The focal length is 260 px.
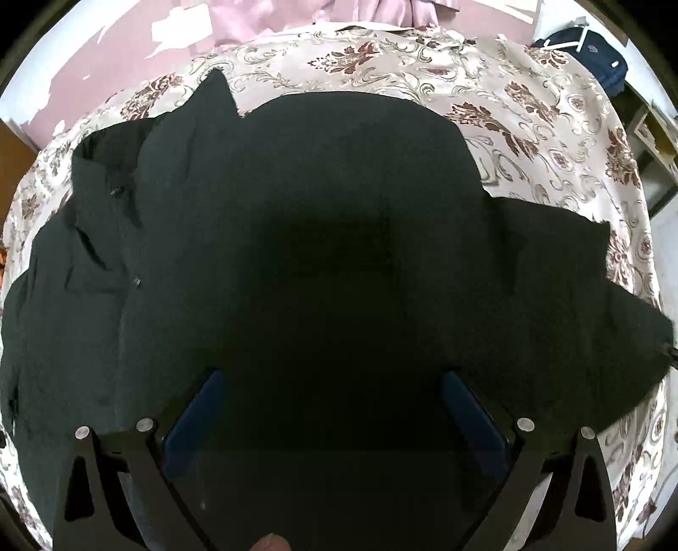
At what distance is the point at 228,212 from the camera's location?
0.535 ft

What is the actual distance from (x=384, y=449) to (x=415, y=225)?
0.127 meters

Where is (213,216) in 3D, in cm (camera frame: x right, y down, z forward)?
(-8.6, -5.6, 16.6)

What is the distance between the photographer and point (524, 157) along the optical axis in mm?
253

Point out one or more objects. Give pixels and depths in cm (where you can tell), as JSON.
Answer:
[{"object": "floral bedspread", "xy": [530, 123]}, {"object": "dark blue bag", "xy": [593, 59]}, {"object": "large black button-up shirt", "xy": [322, 237], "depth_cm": 15.1}, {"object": "sleeve", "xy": [593, 314]}]

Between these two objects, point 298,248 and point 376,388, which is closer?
point 376,388

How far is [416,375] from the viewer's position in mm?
127

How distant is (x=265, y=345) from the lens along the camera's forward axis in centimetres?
14.3

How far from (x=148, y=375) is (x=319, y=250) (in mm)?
162

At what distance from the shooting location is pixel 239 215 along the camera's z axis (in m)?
0.161

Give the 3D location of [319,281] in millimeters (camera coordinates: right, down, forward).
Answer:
(-9, -7, 147)

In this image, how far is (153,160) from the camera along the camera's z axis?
0.569 feet

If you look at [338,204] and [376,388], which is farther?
[338,204]

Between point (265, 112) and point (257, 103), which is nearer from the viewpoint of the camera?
point (265, 112)

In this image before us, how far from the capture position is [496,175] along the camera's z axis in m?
0.202

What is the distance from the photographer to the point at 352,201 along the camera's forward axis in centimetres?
15.0

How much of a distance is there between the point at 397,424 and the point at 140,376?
19.2cm

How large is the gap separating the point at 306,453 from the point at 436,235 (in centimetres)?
14.5
